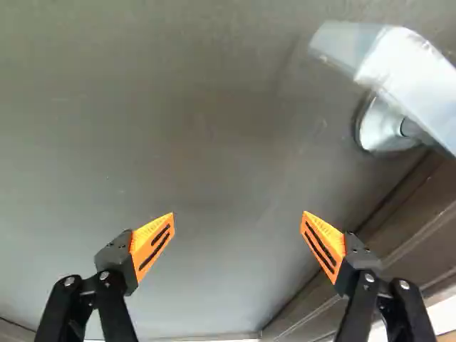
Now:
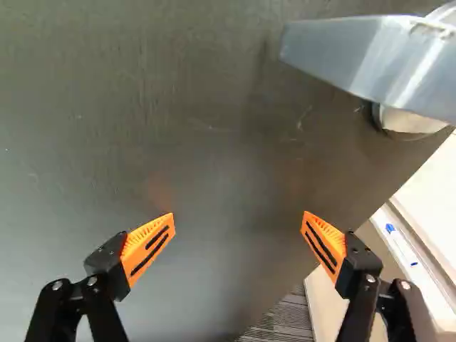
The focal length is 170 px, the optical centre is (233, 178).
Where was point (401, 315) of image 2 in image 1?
on the gripper
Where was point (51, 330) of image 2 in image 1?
on the gripper
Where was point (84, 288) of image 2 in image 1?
on the gripper
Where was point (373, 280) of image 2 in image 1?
on the gripper
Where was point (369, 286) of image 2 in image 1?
on the gripper
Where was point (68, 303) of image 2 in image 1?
on the gripper
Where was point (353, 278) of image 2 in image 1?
on the gripper
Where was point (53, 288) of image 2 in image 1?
on the gripper
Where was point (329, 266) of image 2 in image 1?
on the gripper
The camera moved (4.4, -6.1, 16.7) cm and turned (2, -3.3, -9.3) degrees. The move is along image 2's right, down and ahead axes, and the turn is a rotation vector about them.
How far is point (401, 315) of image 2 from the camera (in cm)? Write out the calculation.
Same point in image 1: it moves with the camera, so can't triangulate
Depth ≈ 8.9 cm
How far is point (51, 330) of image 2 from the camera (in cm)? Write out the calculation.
Same point in image 1: it moves with the camera, so can't triangulate
Depth ≈ 7.5 cm
